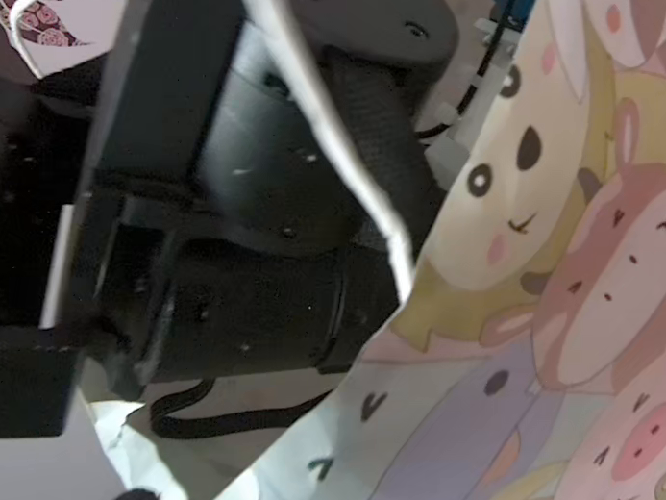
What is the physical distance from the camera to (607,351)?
0.140 m

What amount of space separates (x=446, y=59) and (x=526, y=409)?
0.074 metres

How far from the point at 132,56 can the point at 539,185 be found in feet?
0.275

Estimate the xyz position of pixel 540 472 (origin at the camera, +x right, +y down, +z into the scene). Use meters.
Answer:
(0.048, 0.047, 0.149)

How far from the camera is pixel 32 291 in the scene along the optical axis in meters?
0.174

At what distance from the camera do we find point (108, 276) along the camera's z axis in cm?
17.6

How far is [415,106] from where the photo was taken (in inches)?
5.78

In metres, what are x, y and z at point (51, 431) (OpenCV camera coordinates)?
(-0.065, 0.039, 0.185)

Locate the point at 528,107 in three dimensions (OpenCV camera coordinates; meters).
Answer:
(0.033, -0.022, 0.102)

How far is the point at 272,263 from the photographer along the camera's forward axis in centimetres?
18.8

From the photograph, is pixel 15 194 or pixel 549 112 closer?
pixel 549 112

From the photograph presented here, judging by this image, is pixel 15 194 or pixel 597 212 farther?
pixel 15 194

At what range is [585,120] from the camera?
0.361 feet

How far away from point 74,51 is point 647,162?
611 millimetres

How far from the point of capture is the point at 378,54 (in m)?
0.134

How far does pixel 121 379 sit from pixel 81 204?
0.204 feet

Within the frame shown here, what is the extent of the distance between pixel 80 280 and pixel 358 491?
8.4 centimetres

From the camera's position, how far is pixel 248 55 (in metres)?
0.135

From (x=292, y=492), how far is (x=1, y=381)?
8.2 centimetres

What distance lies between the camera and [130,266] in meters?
0.181
